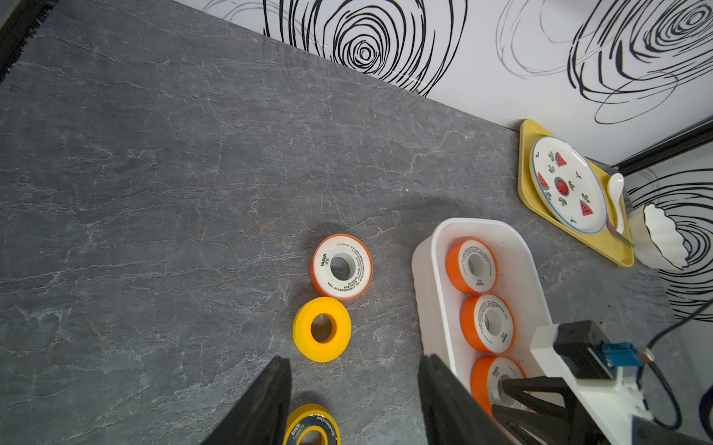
Q1. State the lateral offset of the yellow spool at (325, 351) with respect to the gripper tips. In m, please. Roughly is fine. Use signs: + is right.
A1. -0.03

Q2. Does the TCP fall short of the yellow spool at (325, 351) after 0.3 metres along its heading? Answer yes or no.
A2. No

